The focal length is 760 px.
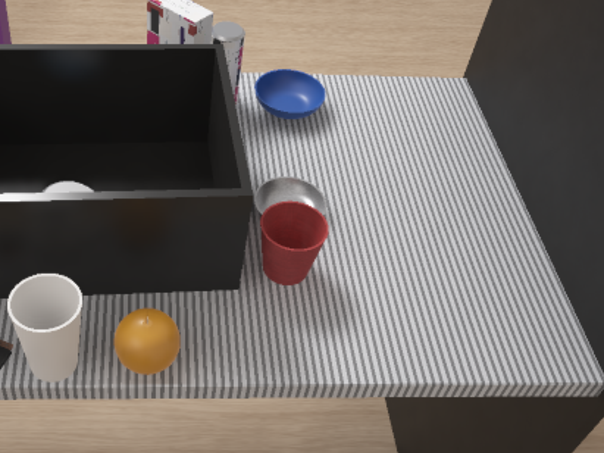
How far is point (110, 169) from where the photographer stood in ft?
3.567

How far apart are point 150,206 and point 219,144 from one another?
0.218m

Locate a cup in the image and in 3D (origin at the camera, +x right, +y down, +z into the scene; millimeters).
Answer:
(47, 312), at (-289, 98, 837)

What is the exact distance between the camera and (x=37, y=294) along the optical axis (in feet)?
2.667

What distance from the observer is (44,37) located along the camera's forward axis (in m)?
2.580

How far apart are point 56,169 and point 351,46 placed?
1.900 metres

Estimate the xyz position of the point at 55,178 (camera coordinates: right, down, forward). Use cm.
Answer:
(-35.4, -6.9, 105.7)

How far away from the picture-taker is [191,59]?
104.7 cm

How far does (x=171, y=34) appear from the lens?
1120mm

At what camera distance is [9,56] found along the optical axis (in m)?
0.984

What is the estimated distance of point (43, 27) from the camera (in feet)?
8.599

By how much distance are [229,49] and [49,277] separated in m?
0.495

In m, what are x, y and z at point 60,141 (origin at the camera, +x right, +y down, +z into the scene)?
(-0.361, -0.127, 1.106)

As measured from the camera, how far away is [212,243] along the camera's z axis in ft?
2.960
